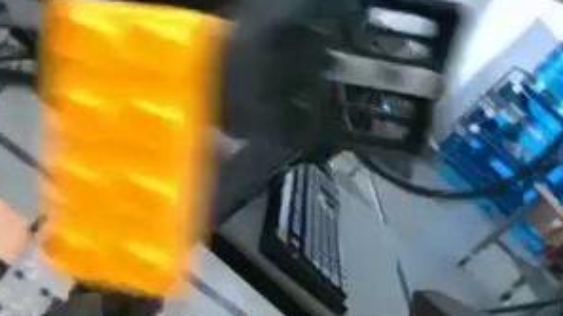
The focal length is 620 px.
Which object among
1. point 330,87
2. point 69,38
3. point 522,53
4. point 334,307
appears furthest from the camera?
point 522,53

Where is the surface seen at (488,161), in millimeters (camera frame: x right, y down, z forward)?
(1588, 42, 5070)

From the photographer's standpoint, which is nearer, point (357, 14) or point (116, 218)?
point (116, 218)

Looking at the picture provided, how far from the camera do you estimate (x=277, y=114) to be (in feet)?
0.619

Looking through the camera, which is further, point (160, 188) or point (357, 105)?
point (357, 105)

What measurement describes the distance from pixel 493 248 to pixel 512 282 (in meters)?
0.361

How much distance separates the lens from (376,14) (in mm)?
229

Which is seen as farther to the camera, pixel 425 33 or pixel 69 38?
pixel 425 33

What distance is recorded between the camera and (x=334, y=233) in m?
1.029

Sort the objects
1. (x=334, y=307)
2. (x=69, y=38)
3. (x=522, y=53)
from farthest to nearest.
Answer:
(x=522, y=53) → (x=334, y=307) → (x=69, y=38)

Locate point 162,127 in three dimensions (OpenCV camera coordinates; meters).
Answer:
(-0.021, -0.005, 0.104)

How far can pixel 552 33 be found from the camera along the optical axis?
4.751m

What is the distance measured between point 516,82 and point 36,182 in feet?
12.525

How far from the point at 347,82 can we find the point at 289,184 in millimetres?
827

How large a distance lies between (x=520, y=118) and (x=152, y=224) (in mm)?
5155

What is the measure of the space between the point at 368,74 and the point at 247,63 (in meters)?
0.077

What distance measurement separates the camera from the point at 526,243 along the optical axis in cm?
524.0

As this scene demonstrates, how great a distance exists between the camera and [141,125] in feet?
0.343

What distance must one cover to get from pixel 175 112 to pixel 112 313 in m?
0.477

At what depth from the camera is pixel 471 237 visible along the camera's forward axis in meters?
5.471

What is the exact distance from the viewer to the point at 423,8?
22.8 cm

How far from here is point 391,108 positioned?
236 millimetres

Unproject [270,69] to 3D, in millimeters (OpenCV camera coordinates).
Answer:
(-4, -25, 175)
